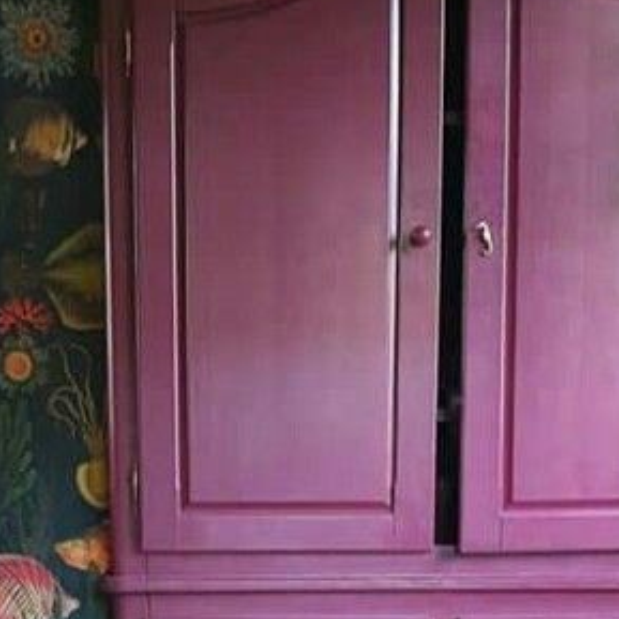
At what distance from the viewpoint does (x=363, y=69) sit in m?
2.66

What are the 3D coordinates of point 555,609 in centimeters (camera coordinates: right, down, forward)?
(50, 61, 265)

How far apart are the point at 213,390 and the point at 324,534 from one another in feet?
1.21

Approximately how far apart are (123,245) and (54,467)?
0.65m

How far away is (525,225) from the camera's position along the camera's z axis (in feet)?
8.75

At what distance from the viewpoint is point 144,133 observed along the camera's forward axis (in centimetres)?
265

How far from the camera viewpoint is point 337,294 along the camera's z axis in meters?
2.64

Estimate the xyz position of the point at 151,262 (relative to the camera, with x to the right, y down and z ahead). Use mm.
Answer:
(-319, -93, 2642)

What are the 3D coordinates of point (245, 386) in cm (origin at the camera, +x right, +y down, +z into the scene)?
(-13, 16, 263)

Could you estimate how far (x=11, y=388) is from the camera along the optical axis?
301 cm

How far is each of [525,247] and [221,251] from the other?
0.61m

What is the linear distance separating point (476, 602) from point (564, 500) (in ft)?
0.90

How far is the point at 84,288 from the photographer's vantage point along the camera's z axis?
9.94 feet

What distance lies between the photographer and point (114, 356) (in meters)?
2.66

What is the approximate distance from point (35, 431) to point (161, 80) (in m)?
0.89

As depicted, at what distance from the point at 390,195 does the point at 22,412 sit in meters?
1.01

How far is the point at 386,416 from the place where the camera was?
2642mm

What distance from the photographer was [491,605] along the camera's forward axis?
2641 mm
